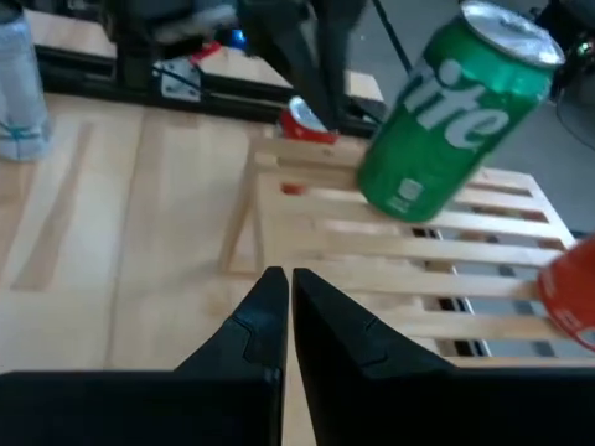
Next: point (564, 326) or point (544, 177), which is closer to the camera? Point (564, 326).
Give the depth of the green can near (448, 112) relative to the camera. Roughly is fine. 22 cm.
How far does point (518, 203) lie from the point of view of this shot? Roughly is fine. 34 cm.
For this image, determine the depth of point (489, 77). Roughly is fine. 21 cm.
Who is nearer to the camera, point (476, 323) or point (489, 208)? Point (476, 323).
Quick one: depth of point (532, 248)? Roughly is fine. 32 cm.
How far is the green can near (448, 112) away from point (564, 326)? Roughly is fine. 15 cm.
